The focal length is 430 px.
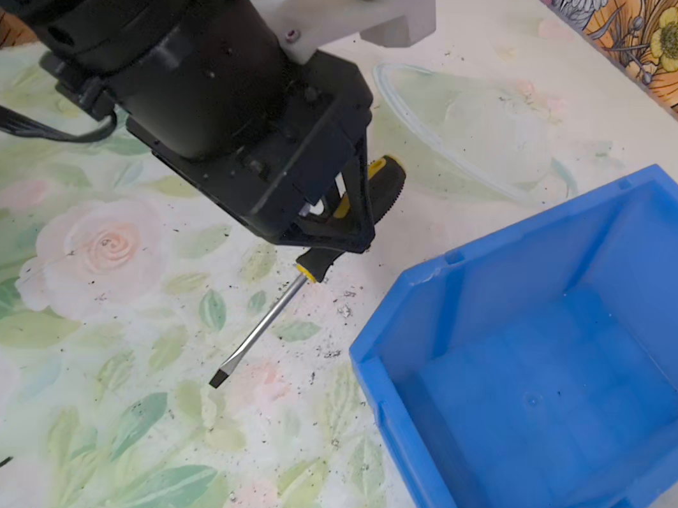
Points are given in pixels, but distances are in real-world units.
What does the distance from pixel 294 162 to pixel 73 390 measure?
0.883 feet

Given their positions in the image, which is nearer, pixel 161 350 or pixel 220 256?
pixel 161 350

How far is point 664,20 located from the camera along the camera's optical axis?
0.50 metres

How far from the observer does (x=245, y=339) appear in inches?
13.55

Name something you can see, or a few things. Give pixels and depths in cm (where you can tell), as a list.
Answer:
- bin (529, 272): 28.0 cm
- screwdriver (260, 330)

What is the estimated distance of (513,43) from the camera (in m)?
0.57

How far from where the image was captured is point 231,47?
0.16m

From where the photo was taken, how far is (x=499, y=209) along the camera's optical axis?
1.322 feet

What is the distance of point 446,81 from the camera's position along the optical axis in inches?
20.52

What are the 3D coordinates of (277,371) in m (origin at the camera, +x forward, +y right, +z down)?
(0.327, -0.044, 0.084)

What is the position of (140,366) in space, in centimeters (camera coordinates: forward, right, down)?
(34.1, -13.9, 7.9)

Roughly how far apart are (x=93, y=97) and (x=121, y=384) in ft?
0.78

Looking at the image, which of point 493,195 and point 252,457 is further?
point 493,195

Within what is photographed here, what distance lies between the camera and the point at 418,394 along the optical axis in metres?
0.30

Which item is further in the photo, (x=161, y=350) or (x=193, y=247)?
(x=193, y=247)

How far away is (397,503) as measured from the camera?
0.864 feet

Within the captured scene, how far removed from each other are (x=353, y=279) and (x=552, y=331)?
17.2 cm

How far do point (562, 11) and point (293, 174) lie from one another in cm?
68.5
